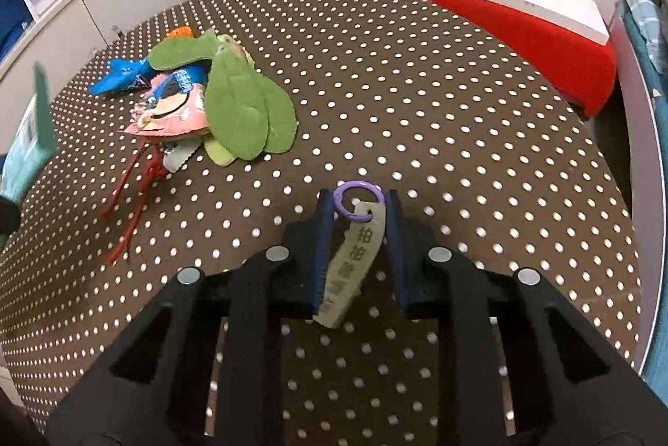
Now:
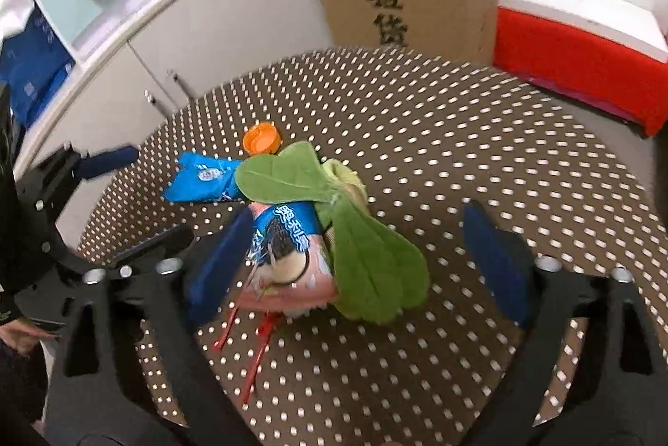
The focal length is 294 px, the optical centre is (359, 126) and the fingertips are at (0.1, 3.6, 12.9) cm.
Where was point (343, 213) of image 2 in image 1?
[221, 57]
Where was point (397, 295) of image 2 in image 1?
[262, 133]
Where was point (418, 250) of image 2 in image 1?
[287, 95]
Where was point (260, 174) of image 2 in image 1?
[165, 49]
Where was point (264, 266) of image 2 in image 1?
[150, 109]
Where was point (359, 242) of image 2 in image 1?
[230, 76]
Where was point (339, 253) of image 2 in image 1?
[212, 85]
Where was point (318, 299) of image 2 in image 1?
[192, 132]
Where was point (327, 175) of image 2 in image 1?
[218, 41]
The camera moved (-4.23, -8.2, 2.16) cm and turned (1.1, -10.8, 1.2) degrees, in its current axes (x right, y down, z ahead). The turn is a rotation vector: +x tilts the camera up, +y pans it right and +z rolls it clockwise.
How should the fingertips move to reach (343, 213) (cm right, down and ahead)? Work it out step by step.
Match in image 1: (221, 57)
Lens distortion: large, but it has little effect on this depth
Corrected for the turn = (221, 57) rotated by (-1.1, 10.8, -1.2) degrees = (283, 69)
Shift in y = 69 - 213 = -144 px
Pixels from centre = 69 - 126 = -57 px
Depth = (focal length × move down - pixels from centre × move ahead) / shift = (294 × (-8.2) - (-57) × 2.16) / (-144) = (-2410.8 - (-123.12)) / (-144) = -2287.68 / (-144) = 15.9 cm
Right of the camera = (x - centre x) × depth / focal length = (343 - 359) × 15.9 / 294 = -0.9 cm
Down from the camera = (y - centre y) × depth / focal length = (213 - 126) × 15.9 / 294 = 4.7 cm
Offset = (right, down, depth) - fingertips = (-0.9, 4.7, 15.9) - (0.1, 3.6, 12.9) = (-1.0, 1.1, 3.0) cm
Between the fingers? no
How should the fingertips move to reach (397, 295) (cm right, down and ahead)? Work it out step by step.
Match in image 1: (262, 133)
Lens distortion: too large to triangulate
Depth ≈ 13.3 cm
Right of the camera ≈ 2.0 cm
Down from the camera ≈ 8.7 cm
Offset = (right, down, depth) - fingertips = (2.0, 8.7, 13.3) - (0.1, 3.6, 12.9) = (1.9, 5.1, 0.4) cm
Between the fingers? no
